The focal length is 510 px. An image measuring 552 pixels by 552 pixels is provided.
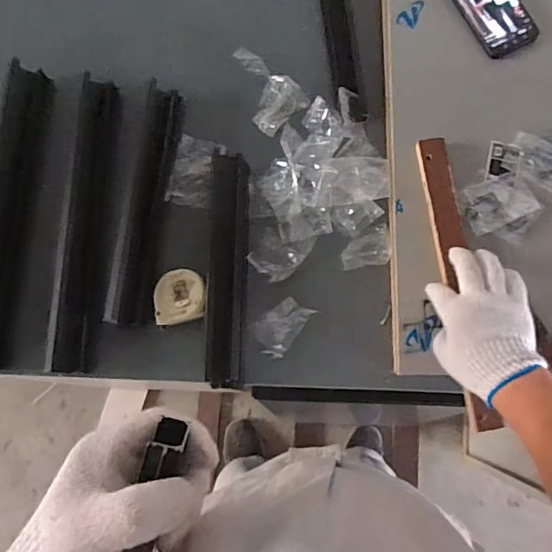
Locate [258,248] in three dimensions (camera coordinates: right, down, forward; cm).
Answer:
(-1.9, -3.5, 67.3)

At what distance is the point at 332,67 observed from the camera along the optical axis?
714 millimetres

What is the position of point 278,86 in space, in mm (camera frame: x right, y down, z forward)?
(8, -260, 712)

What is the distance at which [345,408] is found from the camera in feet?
4.28

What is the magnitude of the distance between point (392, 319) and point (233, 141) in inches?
12.96

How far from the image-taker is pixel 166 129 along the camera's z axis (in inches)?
27.48

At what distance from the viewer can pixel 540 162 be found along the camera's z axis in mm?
620

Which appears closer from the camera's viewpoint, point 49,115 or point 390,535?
point 390,535

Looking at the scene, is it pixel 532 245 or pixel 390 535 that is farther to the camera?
pixel 532 245

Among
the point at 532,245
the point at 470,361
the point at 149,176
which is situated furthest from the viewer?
the point at 149,176

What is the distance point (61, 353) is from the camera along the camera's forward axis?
641 millimetres

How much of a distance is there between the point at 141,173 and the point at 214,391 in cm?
81.7

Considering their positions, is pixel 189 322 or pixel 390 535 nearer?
pixel 390 535

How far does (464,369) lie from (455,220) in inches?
7.53

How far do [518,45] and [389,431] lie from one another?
0.96 meters

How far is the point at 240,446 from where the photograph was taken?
4.290ft

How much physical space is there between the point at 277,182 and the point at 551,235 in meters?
0.35

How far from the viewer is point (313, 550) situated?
27.8cm

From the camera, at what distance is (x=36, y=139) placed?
725 mm

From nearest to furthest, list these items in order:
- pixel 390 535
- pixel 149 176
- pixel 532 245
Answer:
pixel 390 535
pixel 532 245
pixel 149 176

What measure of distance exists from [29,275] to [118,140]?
209 millimetres

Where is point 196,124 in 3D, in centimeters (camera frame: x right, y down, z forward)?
(-10.9, -21.6, 75.4)

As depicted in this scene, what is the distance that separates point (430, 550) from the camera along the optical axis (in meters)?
0.34
